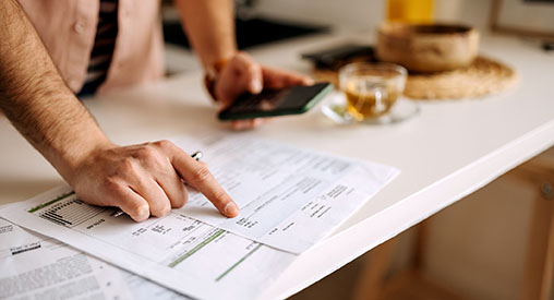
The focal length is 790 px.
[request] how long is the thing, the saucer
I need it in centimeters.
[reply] 14.1
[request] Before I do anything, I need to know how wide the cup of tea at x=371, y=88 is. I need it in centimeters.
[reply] 9.4
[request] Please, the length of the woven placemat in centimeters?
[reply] 31.3
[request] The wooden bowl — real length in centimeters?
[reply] 16.0
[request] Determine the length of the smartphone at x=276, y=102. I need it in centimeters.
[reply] 16.2
